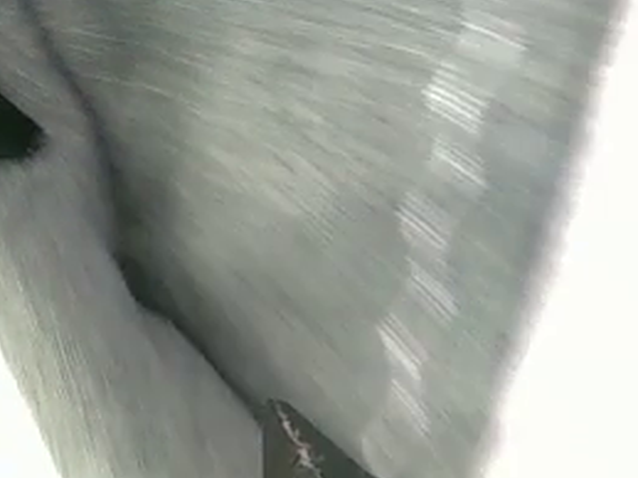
From where the picture was taken, point 259,461 is about 7.8 inches away.
Looking through the camera, point 444,43 is about 7.3 inches away.
Along the camera's viewing axis, point 181,274 is 8.3 inches out.
